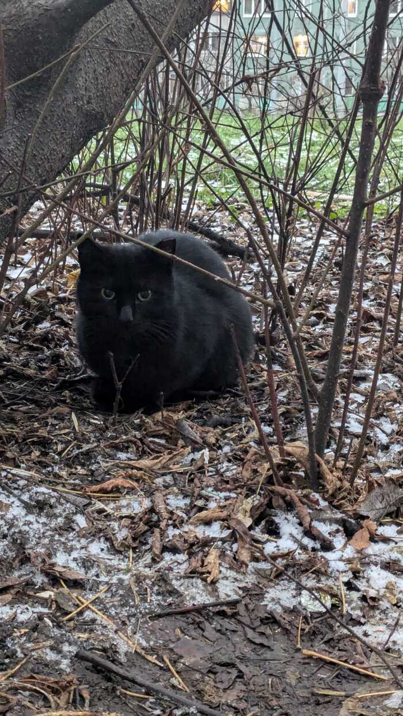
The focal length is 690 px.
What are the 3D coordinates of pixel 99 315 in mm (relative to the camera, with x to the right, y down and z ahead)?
(-473, -196, 3207)

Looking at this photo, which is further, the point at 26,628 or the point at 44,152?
the point at 44,152

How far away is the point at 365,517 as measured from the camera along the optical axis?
239 centimetres

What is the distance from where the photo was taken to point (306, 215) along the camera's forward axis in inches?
263

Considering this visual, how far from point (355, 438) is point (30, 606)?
5.17 feet

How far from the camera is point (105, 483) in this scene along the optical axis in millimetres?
2551

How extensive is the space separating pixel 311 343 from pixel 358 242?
199cm

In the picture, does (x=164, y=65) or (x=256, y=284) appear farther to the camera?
(x=256, y=284)

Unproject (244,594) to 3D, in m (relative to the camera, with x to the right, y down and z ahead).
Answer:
(0.13, 0.72, 2.11)

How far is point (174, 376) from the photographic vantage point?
3324mm

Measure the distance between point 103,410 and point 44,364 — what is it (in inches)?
23.7

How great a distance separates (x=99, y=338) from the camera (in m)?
3.23

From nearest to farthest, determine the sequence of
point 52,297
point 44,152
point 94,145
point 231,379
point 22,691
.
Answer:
point 22,691 → point 44,152 → point 231,379 → point 52,297 → point 94,145

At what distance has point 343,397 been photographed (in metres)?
3.38

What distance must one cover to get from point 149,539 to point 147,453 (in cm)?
59

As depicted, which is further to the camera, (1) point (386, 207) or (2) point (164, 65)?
(1) point (386, 207)

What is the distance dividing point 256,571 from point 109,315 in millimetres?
1436

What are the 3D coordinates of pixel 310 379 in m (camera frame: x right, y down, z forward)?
(0.39, 0.07, 2.45)

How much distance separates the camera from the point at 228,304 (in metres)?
3.81

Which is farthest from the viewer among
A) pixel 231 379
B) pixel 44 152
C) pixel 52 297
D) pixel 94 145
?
pixel 94 145

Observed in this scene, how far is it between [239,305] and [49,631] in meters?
2.32

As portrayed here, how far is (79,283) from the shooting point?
3221 millimetres

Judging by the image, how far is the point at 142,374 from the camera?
326 centimetres
